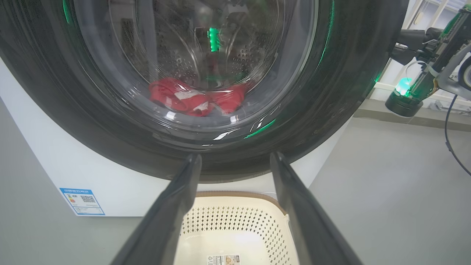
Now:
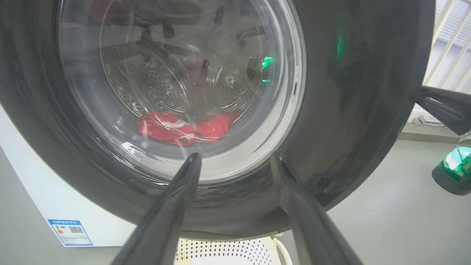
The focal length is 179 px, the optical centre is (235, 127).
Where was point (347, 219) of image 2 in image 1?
[356, 200]
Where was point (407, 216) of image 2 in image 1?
[416, 201]
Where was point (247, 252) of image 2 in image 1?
[257, 227]
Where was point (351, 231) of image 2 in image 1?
[360, 212]
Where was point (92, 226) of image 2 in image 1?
[104, 195]
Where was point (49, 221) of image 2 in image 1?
[61, 189]
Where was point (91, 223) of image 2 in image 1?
[103, 193]
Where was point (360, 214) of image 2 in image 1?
[369, 196]
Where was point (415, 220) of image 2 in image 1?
[425, 205]
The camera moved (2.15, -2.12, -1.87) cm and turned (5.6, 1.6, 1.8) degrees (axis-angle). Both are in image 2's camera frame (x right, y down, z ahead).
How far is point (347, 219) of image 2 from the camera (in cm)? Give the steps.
Match in image 1: (356, 200)
Lens distortion: small
With the camera's turn undone = (356, 200) rotated by (-5.6, -1.6, -1.8) degrees = (357, 216)
Disparity in x = 357 - 347 = 10 px
Pixels from centre = 357 - 235 = 122 px
Depth = (focal length * move right - pixels from centre * move ahead) / disparity = (179 * 2.15 - 122 * (-1.87)) / 10 = (384.85 - (-228.14)) / 10 = 612.99 / 10 = 61.3 cm
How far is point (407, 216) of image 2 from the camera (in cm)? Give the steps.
Match in image 1: (416, 201)
Lens distortion: too large to triangulate
Depth ~ 65.0 cm
